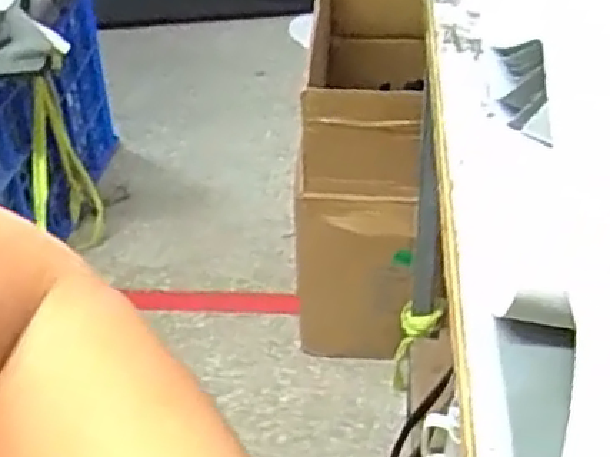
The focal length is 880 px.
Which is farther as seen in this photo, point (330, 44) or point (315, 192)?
point (330, 44)

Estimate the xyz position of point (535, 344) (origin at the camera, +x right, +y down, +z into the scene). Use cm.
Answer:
(10.6, 5.4, 40.4)

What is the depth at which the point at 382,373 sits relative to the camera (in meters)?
1.399

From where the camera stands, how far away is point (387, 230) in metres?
1.234

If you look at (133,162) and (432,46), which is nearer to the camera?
(432,46)

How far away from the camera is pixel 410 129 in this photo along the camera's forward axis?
1158 millimetres

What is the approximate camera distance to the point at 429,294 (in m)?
1.298

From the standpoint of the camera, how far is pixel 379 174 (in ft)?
3.956

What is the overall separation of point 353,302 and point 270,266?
301 mm

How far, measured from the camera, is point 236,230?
1.689 m

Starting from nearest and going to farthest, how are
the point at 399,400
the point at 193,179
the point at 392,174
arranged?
the point at 392,174 < the point at 399,400 < the point at 193,179

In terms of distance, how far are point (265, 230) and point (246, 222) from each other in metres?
0.050

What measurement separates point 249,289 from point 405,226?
0.459 meters

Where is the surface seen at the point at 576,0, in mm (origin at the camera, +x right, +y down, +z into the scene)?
(313, -263, 1023)

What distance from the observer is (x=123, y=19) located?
2.595 metres

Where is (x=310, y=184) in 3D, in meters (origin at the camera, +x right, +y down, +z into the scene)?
(0.008, -0.061, 1.233)

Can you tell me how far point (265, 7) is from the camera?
2.422 m

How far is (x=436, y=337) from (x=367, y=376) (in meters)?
0.215

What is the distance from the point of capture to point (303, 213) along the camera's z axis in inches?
49.69

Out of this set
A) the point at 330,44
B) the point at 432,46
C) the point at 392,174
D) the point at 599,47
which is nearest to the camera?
the point at 432,46

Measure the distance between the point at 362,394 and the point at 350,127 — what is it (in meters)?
0.433

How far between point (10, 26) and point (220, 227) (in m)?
0.599

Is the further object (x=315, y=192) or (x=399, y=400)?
(x=399, y=400)
